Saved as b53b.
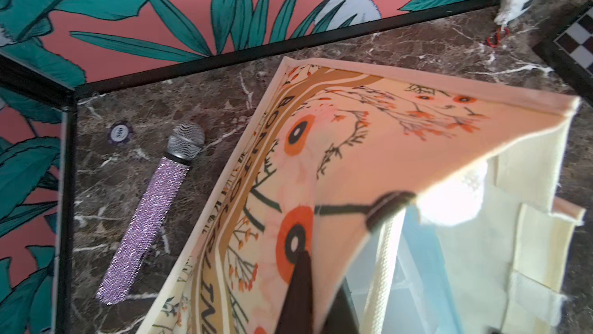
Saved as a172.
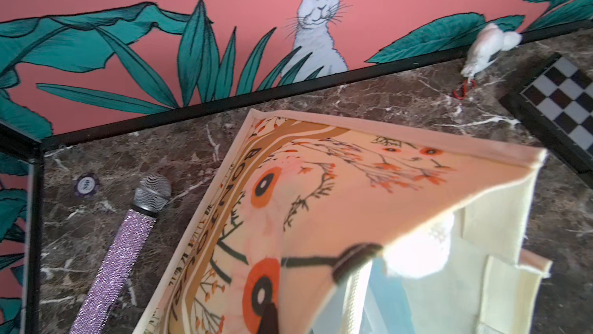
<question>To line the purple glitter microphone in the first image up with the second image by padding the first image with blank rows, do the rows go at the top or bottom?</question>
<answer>top</answer>
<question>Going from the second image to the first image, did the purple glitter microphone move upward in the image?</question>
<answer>yes</answer>
